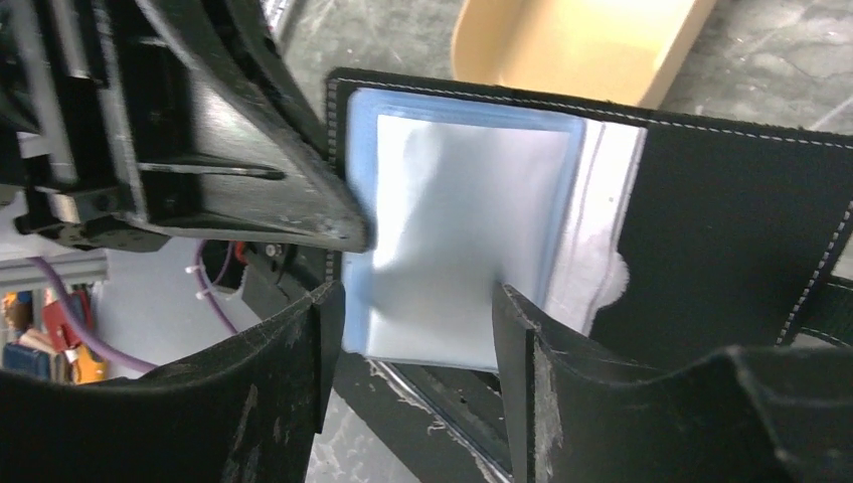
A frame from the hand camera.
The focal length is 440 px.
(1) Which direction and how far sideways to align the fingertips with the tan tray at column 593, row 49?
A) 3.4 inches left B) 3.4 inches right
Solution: B
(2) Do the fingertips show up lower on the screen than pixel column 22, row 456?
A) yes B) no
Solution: B
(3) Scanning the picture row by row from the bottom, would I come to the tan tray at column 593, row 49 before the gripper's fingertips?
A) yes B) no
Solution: B
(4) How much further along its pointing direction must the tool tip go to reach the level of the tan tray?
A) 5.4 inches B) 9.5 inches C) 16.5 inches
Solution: A
